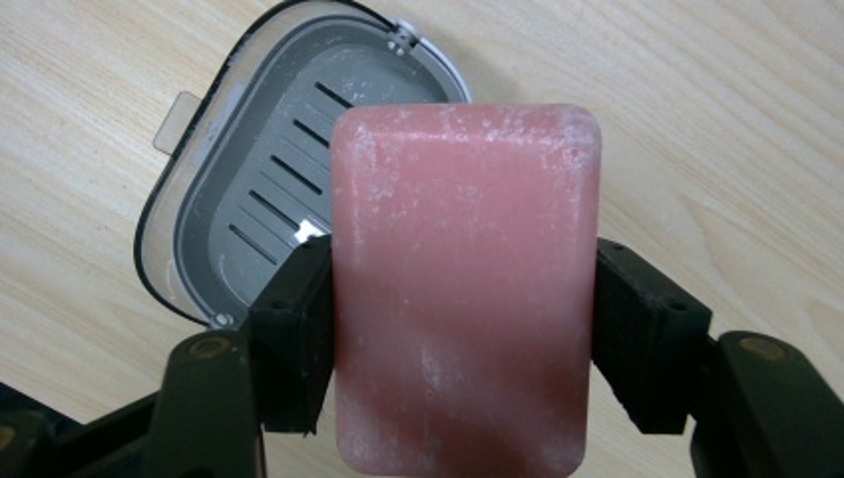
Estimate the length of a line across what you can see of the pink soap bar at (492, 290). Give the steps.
Real span ≈ 4.9 cm
Endpoints: (337, 290), (592, 290)
Span in the image = 592 − 337 = 255 px
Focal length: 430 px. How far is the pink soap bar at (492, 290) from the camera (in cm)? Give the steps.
Distance from the camera = focal length × real span ÷ span in the image = 430 × 4.9 ÷ 255 = 8.3 cm
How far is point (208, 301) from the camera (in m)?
0.16
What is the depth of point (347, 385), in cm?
8.7
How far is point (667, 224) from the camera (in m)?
0.20
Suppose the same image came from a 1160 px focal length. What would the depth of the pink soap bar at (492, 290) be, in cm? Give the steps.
Distance from the camera = focal length × real span ÷ span in the image = 1160 × 4.9 ÷ 255 = 22.3 cm
